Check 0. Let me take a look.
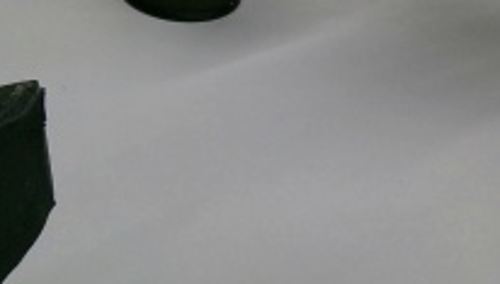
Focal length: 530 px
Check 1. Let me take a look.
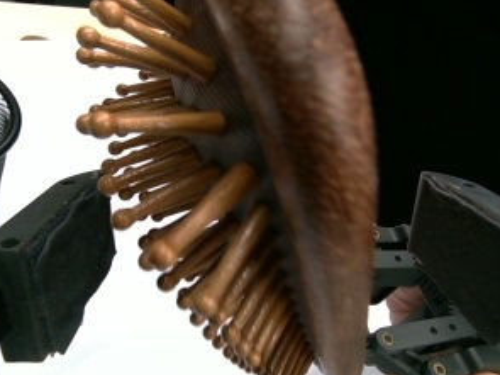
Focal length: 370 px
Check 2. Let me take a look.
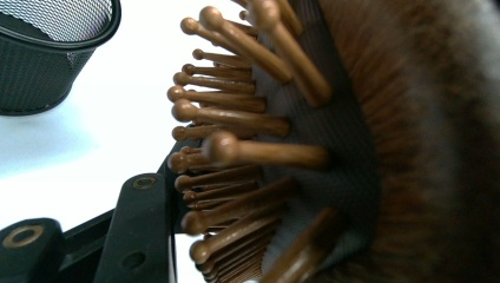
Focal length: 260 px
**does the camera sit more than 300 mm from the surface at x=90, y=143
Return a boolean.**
False

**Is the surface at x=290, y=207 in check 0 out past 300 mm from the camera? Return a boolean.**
False

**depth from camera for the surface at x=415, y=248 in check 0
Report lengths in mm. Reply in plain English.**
From the look of it, the surface at x=415, y=248 in check 0 is 228 mm from the camera.

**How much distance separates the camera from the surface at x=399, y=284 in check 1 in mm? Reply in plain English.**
In camera coordinates, the surface at x=399, y=284 in check 1 has a depth of 191 mm.

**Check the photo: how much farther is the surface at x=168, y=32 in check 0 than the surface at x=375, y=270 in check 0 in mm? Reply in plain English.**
The front-to-back separation from the surface at x=375, y=270 in check 0 back to the surface at x=168, y=32 in check 0 is 103 mm.

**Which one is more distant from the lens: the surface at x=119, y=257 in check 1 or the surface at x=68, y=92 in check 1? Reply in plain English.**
Comparing the surface at x=119, y=257 in check 1 with the surface at x=68, y=92 in check 1, the object at greater depth is the surface at x=68, y=92 in check 1.

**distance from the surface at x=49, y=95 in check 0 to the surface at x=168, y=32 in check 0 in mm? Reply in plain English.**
distance from the surface at x=49, y=95 in check 0 to the surface at x=168, y=32 in check 0 is roughly 87 mm

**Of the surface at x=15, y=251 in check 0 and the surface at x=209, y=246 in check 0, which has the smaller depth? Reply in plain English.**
From the camera's viewpoint, the closer of the surface at x=15, y=251 in check 0 and the surface at x=209, y=246 in check 0 is the surface at x=15, y=251 in check 0.

